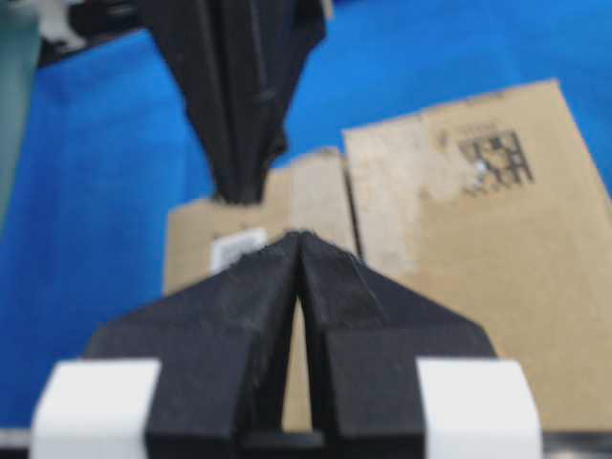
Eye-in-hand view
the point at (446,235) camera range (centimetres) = 23.9
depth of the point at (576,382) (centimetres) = 20.0
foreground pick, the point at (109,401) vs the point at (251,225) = point at (109,401)
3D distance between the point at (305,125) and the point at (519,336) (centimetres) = 30.3
